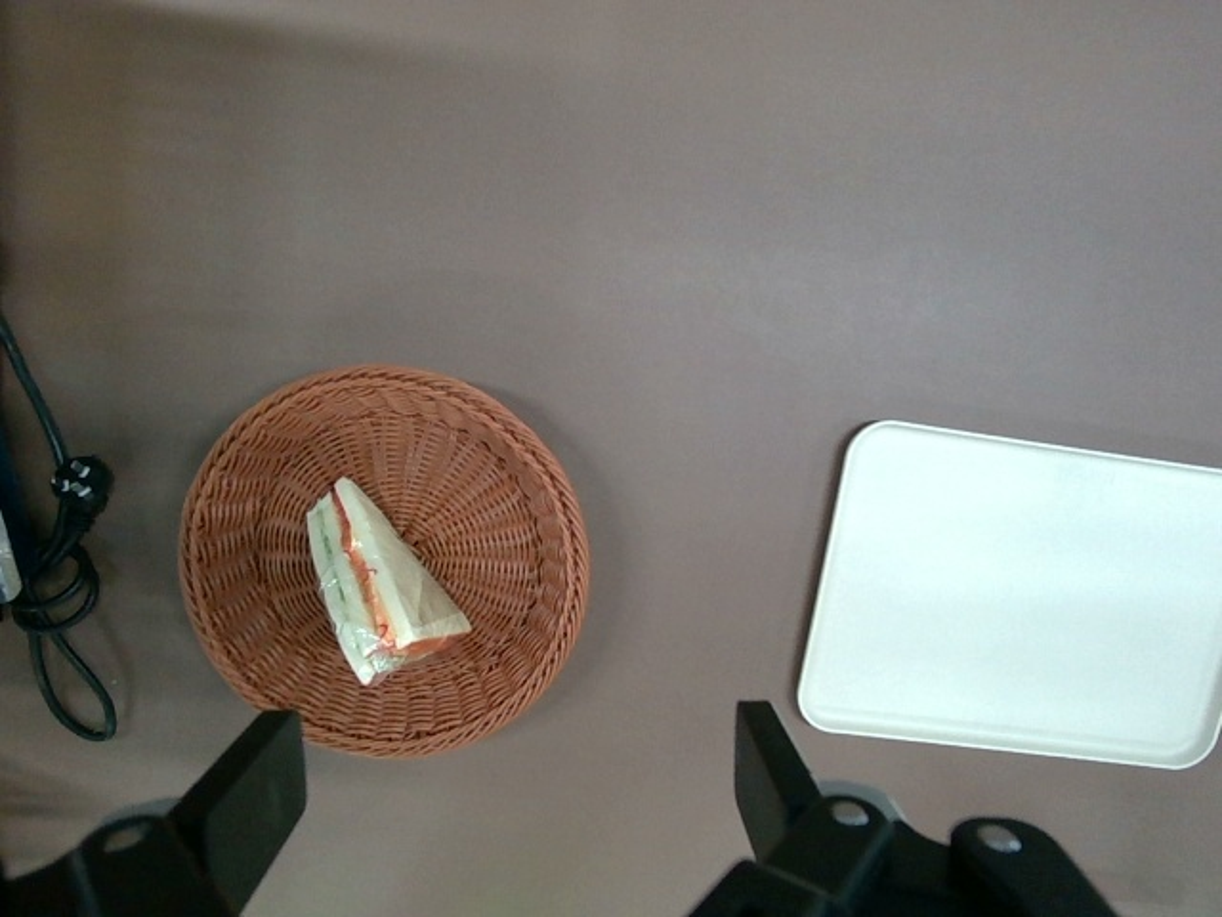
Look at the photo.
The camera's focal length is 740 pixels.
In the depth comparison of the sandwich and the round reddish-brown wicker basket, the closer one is the sandwich.
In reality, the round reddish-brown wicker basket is 29.1 cm wide.
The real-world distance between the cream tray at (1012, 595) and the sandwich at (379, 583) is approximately 50.3 cm.
